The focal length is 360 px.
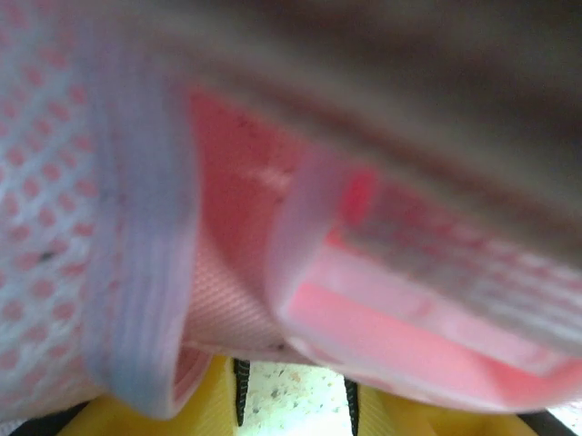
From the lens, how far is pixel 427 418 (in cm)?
5.7

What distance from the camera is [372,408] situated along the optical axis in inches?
2.25

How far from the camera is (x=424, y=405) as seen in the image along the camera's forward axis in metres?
0.058

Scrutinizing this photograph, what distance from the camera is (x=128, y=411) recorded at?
5.7 centimetres

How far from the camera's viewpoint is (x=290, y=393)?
11.3cm

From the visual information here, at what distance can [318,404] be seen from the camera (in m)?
0.115

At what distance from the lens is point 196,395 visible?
0.061 meters

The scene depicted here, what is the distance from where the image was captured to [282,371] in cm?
11.3

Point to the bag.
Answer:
(236, 183)
